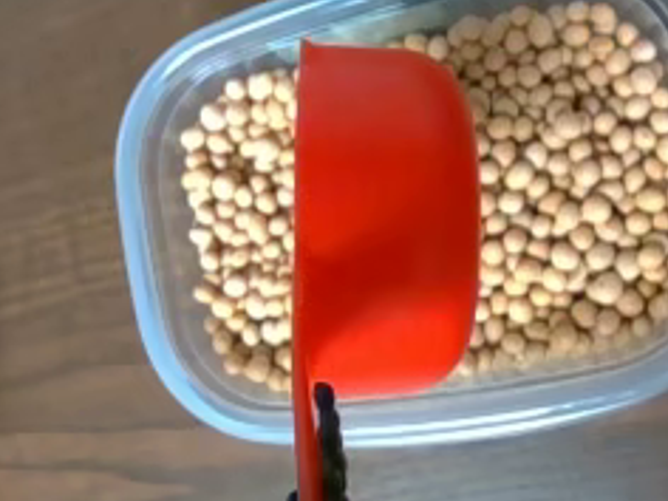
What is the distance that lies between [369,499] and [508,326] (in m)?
0.099

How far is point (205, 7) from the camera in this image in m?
0.327

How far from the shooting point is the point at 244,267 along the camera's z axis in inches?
10.34

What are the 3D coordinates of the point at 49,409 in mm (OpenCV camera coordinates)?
(-110, 62, 351)

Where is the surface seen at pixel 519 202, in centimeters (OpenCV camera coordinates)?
(4.7, -1.2, 23.7)

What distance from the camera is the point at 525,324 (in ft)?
0.786

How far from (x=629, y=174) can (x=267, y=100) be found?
9.9 centimetres

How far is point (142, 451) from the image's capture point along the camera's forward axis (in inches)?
13.28

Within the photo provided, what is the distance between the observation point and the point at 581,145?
231mm

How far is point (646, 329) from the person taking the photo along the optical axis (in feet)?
0.733

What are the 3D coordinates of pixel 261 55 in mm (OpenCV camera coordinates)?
(-20, -53, 252)

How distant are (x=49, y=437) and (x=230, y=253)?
0.454ft

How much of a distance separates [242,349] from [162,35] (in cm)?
13.4

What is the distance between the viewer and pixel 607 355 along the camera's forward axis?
0.752 ft

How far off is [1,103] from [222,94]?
14.0 cm

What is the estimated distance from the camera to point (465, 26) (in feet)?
0.788

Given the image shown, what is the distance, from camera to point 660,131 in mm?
225
